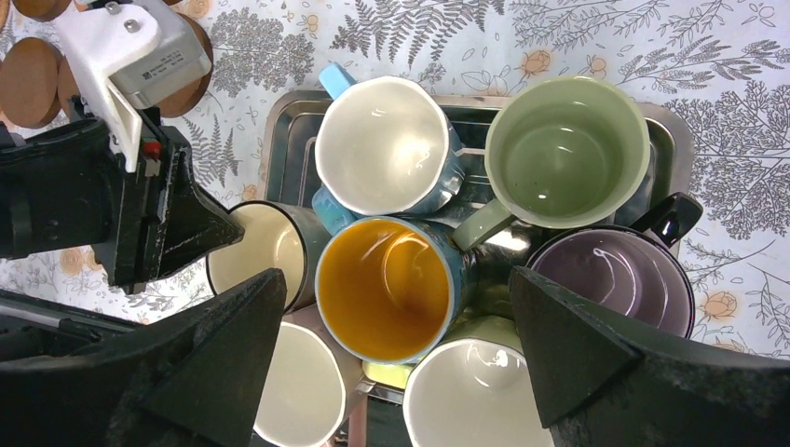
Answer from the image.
<question>Which way is the mauve mug located at (610, 261), left or right of the gripper jaws?</question>
<answer>right</answer>
<question>If the hand keeps moving straight where it points, how far until the fingertips are level with the mauve mug located at (610, 261) in cm?</question>
<answer>8.4 cm</answer>
<question>What's the straight-line gap from fingertip to the pale green mug located at (568, 139) in cm?</question>
<answer>21.7 cm</answer>
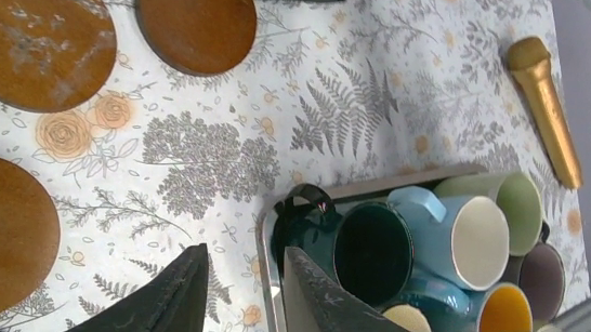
<question>Which way is the coaster located at (33, 26), left or right of the gripper jaws?</question>
<answer>left</answer>
<question>If the hand keeps moving straight where it points, how far until the fingertips are level with the light blue cup located at (459, 230) in cm?</question>
<answer>15.6 cm</answer>
<question>What's the straight-line gap from fingertip to the dark green cup located at (357, 242) in cm?</question>
<answer>31.4 cm</answer>
